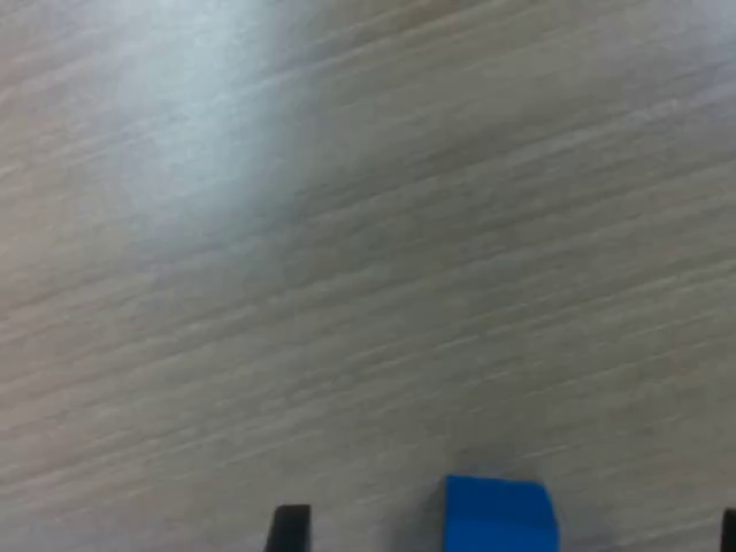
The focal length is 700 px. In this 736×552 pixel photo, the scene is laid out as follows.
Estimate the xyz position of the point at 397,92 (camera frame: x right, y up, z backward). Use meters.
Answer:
(0.008, 0.047, -0.178)

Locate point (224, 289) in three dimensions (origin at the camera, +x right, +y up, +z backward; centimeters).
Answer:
(-3.8, -0.3, -18.7)

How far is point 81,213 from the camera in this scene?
188 millimetres

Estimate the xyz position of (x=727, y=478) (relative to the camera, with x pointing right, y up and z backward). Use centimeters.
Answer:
(9.1, -5.1, -17.9)

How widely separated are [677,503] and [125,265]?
0.156 m

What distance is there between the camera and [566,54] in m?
0.174

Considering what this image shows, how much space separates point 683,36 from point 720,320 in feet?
0.229

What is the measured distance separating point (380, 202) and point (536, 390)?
6.3 cm

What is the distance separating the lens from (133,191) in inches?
7.35

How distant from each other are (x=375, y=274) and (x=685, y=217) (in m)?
0.078

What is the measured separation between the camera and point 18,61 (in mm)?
186

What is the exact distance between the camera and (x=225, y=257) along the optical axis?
0.186 m

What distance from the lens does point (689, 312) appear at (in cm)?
17.7

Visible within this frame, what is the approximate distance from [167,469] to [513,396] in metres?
0.095

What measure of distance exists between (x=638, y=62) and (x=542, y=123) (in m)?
0.027

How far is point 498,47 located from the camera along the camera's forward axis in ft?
0.575

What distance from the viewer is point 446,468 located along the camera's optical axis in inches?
7.31

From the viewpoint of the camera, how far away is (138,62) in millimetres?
184
